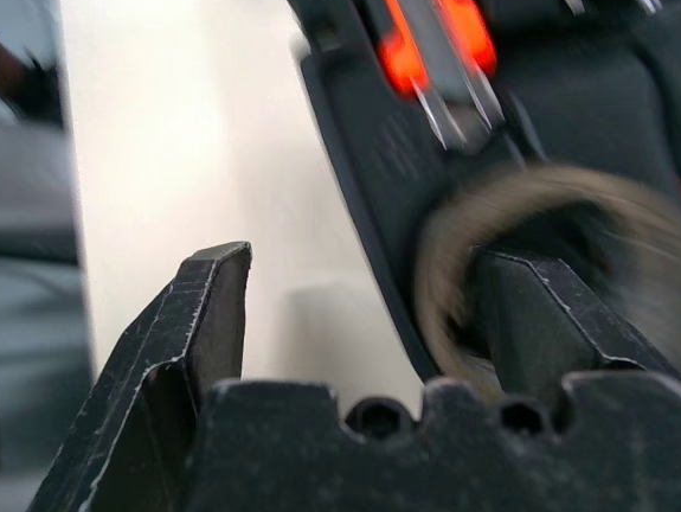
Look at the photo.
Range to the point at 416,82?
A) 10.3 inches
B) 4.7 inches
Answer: B
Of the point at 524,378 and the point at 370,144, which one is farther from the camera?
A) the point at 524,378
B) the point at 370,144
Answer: B
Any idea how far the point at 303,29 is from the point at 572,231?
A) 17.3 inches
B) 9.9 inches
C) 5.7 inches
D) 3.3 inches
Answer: D
